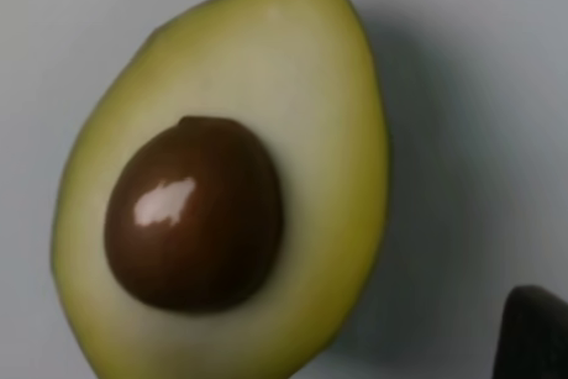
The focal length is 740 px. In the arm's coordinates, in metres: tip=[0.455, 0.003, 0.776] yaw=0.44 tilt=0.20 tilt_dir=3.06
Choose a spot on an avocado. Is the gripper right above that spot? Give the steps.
Avocado: at (222, 195)
Spot straight below the gripper: (222, 278)
Error right in the picture: about -0.001 m
Error up in the picture: about 0.014 m
Picture right, in the arm's axes = (cos(yaw), sin(yaw)) = (cos(0.44), sin(0.44)) = (0.905, 0.426)
Picture up, in the arm's axes = (-sin(yaw), cos(yaw)) = (-0.426, 0.905)
Move = error right * picture right + error up * picture up = -0.001 * (0.905, 0.426) + 0.014 * (-0.426, 0.905) = (-0.007, 0.012) m
New position = tip + move = (0.455, 0.003) + (-0.007, 0.012) = (0.448, 0.015) m
Length of the move = sqrt((-0.007)^2 + 0.012^2) = 0.014 m
Lined up (within 0.02 m)? 0.014 < 0.02, so yes
